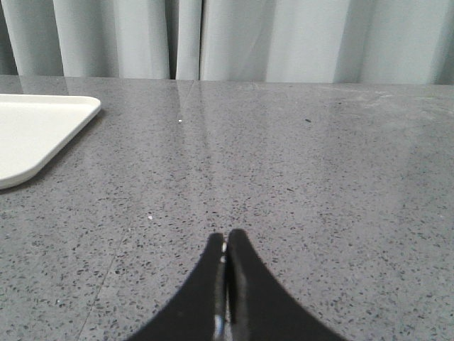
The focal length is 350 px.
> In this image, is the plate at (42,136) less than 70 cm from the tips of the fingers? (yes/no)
yes
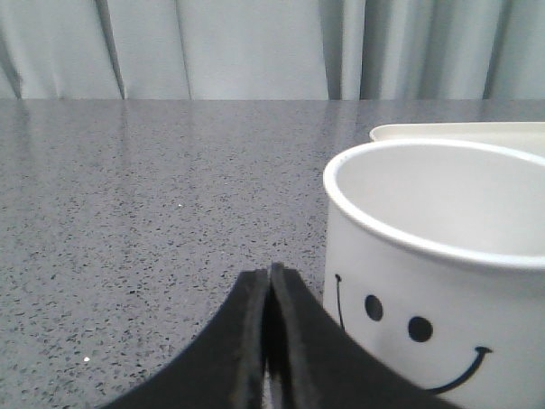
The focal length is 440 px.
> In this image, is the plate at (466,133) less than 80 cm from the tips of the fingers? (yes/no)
yes
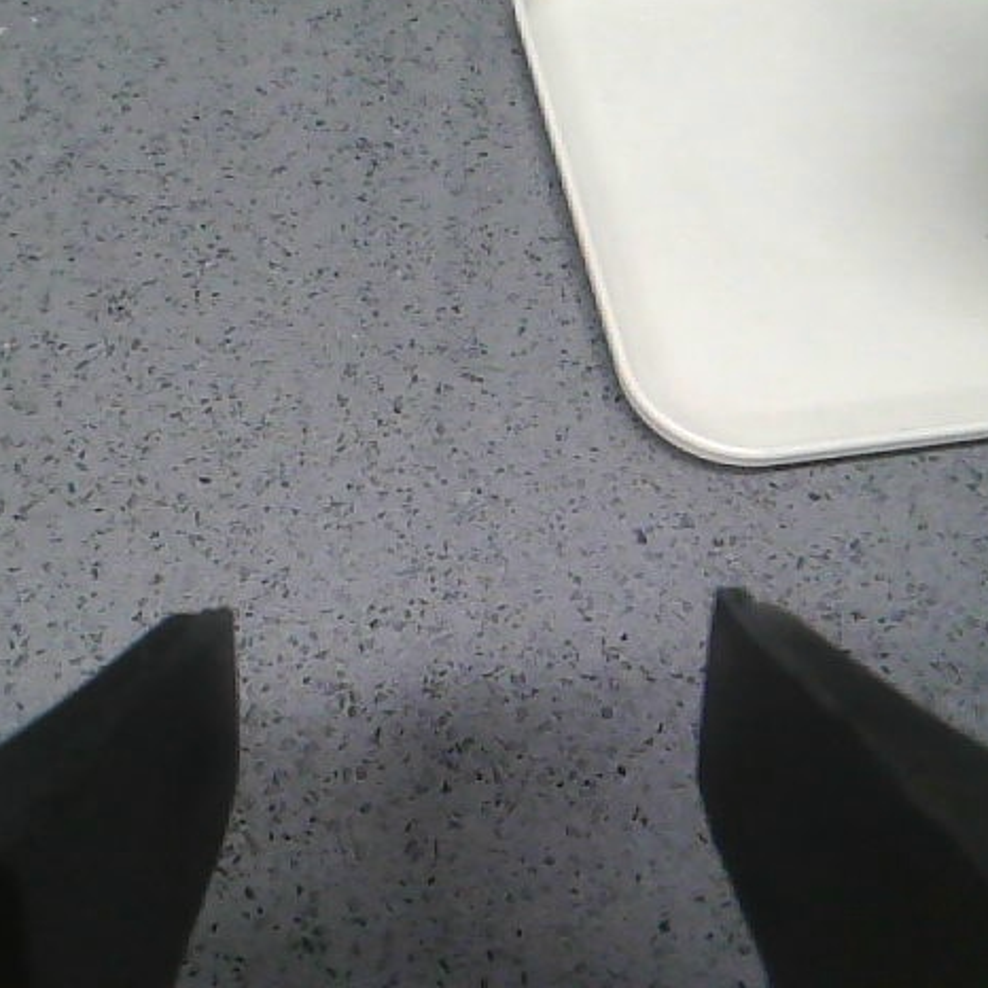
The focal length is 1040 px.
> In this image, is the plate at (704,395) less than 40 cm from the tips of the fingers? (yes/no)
yes
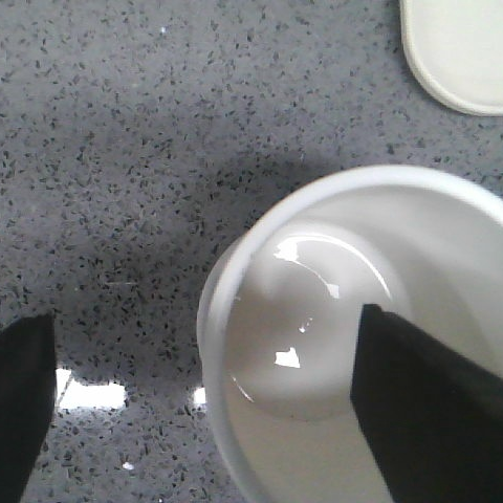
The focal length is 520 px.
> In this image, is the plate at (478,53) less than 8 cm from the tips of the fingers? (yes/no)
no
